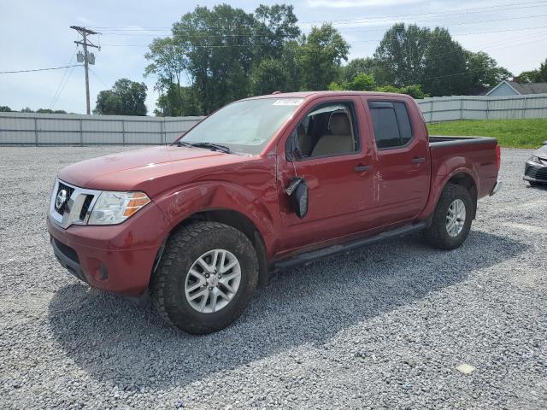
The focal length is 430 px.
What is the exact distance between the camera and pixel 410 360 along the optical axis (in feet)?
9.62

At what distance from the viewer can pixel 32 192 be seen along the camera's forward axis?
889 centimetres

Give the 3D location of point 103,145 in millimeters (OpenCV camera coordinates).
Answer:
(-10866, -3804, 27562)

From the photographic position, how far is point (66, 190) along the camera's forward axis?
131 inches

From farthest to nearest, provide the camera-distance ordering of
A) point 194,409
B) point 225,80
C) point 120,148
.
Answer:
point 225,80, point 120,148, point 194,409

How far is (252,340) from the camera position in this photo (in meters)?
3.19

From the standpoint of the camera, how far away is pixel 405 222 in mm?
4840

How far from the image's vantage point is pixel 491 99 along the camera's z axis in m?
29.3

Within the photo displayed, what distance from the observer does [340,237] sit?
164 inches

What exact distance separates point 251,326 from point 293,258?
73cm

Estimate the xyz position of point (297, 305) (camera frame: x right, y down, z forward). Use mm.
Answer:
(207, 883, 3783)

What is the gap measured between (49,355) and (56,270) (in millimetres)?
1739

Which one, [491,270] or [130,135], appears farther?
[130,135]

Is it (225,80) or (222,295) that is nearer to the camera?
(222,295)

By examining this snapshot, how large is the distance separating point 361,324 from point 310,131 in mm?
1831

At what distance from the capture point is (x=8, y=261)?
473 cm

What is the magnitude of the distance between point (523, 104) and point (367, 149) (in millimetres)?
29674

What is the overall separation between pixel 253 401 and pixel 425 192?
3233 millimetres

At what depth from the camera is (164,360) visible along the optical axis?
2922 millimetres

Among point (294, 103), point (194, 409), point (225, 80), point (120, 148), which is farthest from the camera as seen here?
point (225, 80)

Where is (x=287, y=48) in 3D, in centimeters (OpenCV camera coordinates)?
(222, -2471, 6781)

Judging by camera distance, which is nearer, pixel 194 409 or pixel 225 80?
pixel 194 409

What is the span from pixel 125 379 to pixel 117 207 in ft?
3.66
